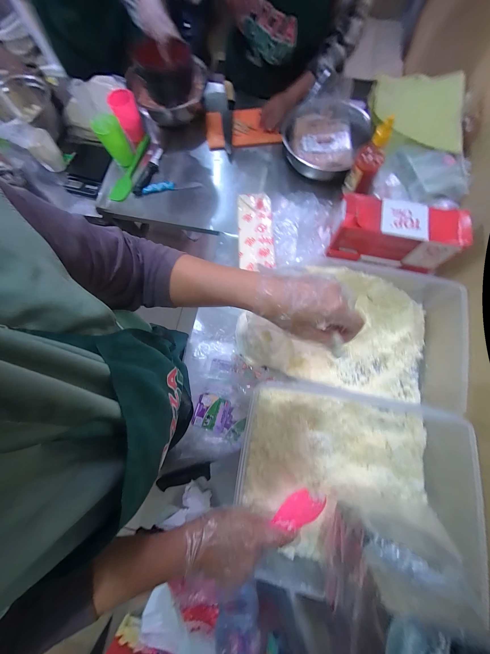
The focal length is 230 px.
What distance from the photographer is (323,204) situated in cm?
69.0

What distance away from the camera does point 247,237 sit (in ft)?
1.91

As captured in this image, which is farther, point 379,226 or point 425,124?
point 425,124

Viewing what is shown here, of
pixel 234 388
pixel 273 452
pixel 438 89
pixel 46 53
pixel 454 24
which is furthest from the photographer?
pixel 46 53

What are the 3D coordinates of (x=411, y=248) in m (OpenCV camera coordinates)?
(0.373, -0.175, 0.506)

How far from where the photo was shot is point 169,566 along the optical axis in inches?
11.13

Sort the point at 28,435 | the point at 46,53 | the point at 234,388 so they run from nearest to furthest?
the point at 28,435 → the point at 234,388 → the point at 46,53

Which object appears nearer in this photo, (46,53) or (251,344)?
(251,344)

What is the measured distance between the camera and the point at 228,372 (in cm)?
56.3

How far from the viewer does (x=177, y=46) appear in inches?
21.99

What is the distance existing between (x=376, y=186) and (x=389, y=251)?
0.718 ft

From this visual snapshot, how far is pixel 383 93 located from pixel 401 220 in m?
0.52

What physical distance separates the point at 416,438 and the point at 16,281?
0.63 m

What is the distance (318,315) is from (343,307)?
2.8 centimetres

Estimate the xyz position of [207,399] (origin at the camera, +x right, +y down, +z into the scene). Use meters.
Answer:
(-0.091, 0.179, 0.556)

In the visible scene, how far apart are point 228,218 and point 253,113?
1.261 feet

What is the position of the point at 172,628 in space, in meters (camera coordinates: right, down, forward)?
(-0.125, 0.518, 0.388)

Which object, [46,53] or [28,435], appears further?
[46,53]

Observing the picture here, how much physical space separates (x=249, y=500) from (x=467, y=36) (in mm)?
2141

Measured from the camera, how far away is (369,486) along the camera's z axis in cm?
42.6

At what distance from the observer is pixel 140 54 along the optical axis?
23.94 inches

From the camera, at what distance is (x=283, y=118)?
71.8 centimetres

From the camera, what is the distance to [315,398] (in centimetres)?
43.3
